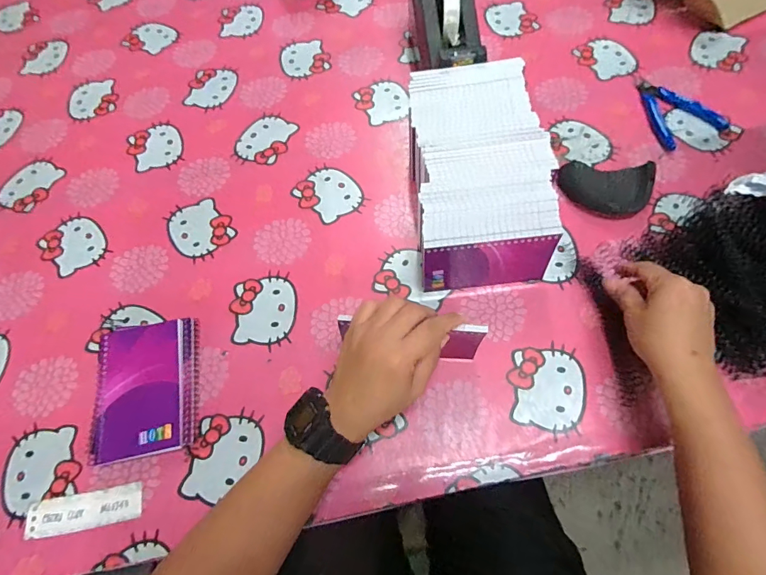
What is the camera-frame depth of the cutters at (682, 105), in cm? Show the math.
Edges: (643, 80), (670, 151)
Physical size across the line of sight: about 10.0 cm
Apparent size = sqrt((670 - 643)^2 + (151 - 80)^2) = 76 px
Focal length: about 420 px
Distance from the camera = focal length * physical size / apparent size = 420 * 10.0 / 76 = 55.3 cm
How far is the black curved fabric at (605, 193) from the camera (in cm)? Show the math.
Edges: (554, 180), (655, 180)
Physical size across the line of sight: about 11.8 cm
Apparent size = 655 - 554 = 101 px
Distance from the camera = focal length * physical size / apparent size = 420 * 11.8 / 101 = 49.1 cm
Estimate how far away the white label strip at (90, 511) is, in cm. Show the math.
Edges: (25, 524), (143, 499)
Physical size across the line of sight: about 11.2 cm
Apparent size = sqrt((143 - 25)^2 + (524 - 499)^2) = 121 px
Distance from the camera = focal length * physical size / apparent size = 420 * 11.2 / 121 = 38.9 cm
